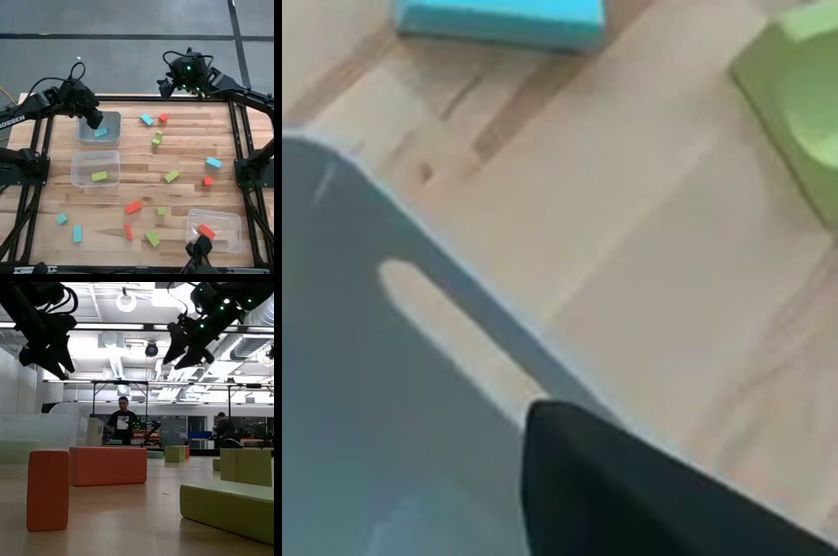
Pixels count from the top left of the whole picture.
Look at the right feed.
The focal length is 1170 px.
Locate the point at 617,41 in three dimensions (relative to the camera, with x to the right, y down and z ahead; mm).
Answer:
(16, -74, 379)

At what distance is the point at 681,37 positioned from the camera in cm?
38.8

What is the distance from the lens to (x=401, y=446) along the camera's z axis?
301 millimetres

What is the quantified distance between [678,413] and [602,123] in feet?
0.296

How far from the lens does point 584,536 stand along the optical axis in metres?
0.093

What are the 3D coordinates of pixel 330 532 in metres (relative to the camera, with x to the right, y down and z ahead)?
(-0.057, 0.064, 0.289)

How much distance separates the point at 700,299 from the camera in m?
0.358

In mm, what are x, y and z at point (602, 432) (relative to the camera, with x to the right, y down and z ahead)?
(3, 12, 98)

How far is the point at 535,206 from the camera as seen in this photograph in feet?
1.138

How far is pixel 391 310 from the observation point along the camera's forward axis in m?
0.266

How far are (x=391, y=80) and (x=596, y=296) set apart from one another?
3.39 inches

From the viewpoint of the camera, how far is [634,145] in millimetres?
368

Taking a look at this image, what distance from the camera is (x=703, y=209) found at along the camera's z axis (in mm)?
369

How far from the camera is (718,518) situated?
3.29 inches

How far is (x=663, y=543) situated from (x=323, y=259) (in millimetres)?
200

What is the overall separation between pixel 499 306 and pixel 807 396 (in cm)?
14.6
